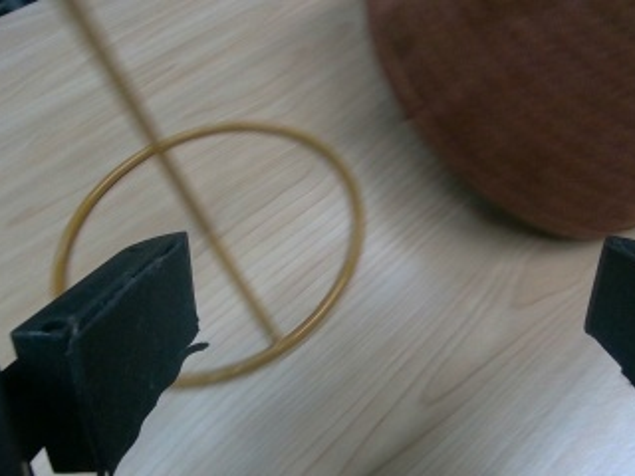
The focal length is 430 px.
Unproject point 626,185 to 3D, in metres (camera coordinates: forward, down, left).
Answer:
(0.160, -0.021, -0.122)

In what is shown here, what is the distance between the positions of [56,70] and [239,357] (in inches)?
11.34

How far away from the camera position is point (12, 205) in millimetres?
276

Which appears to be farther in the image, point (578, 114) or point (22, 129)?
point (22, 129)

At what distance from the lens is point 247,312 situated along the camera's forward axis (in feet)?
0.68

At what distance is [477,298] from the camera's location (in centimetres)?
19.0

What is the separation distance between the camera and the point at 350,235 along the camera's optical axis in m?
0.22

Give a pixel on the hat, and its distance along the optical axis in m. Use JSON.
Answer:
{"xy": [604, 98], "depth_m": 0.140}

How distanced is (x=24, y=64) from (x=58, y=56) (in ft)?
0.09

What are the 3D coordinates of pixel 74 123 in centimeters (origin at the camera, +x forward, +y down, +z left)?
(30.7, -7.8, 16.5)

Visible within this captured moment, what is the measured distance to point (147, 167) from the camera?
10.84 inches

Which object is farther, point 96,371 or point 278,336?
point 278,336

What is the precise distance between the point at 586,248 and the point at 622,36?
0.334 ft

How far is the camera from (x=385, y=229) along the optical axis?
22.0 centimetres

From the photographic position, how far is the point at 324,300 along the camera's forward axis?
0.665 ft

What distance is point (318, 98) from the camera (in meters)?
0.28

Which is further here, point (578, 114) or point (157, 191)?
point (157, 191)

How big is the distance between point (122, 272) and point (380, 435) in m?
0.13
